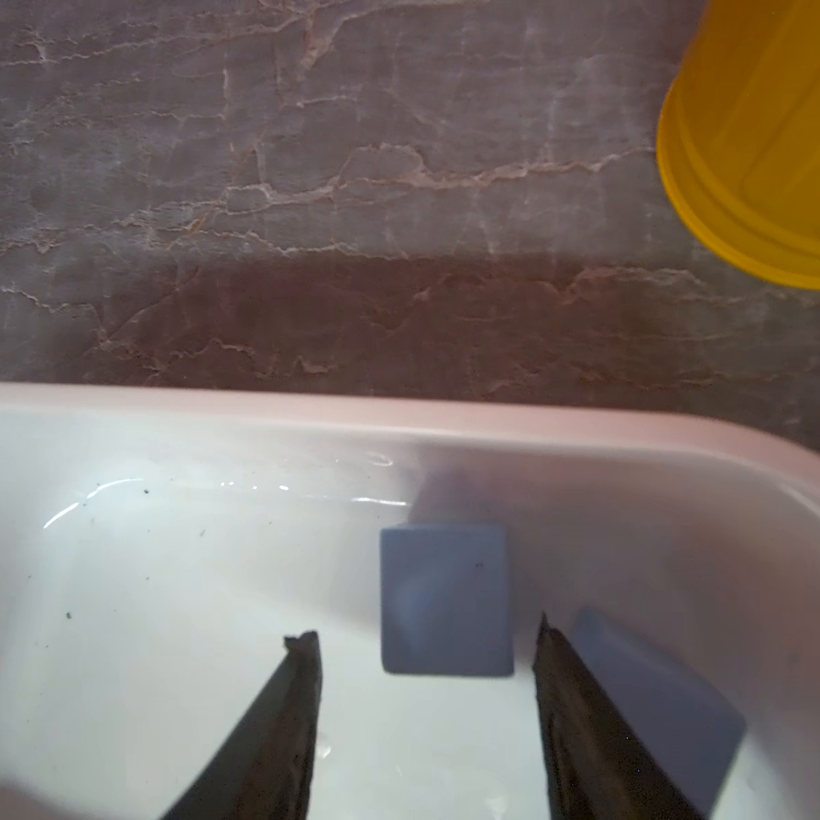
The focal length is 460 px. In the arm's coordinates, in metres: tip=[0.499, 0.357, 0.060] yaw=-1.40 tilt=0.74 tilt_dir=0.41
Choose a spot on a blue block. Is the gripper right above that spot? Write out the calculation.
Blue block: pixel (443, 562)
Where the gripper would land: (432, 655)
Offset right in the picture ≈ 0.003 m
Offset up in the picture ≈ 0.019 m
Picture right, in the arm's axes = (cos(yaw), sin(yaw)) = (cos(-1.40), sin(-1.40)) = (0.170, -0.985)
Picture up, in the arm's axes = (-sin(yaw), cos(yaw)) = (0.985, 0.170)
Move = offset right × picture right + offset up × picture up = 0.003 × (0.170, -0.985) + 0.019 × (0.985, 0.170) = (0.019, 0.000) m
Goal = tip + move = (0.499, 0.357) + (0.019, 0.000) = (0.518, 0.357) m
Distance to move = √(0.019² + 0.000²) = 0.019 m
Lined up (within 0.02 m)? 0.019 < 0.02, so yes
